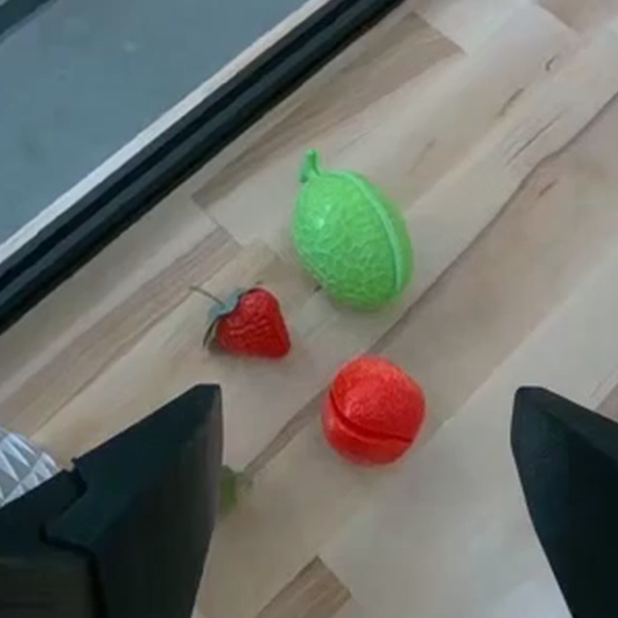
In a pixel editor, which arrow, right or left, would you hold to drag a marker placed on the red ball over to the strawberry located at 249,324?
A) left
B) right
A) left
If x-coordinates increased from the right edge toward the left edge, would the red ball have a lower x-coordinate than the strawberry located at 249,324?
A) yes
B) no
A) yes
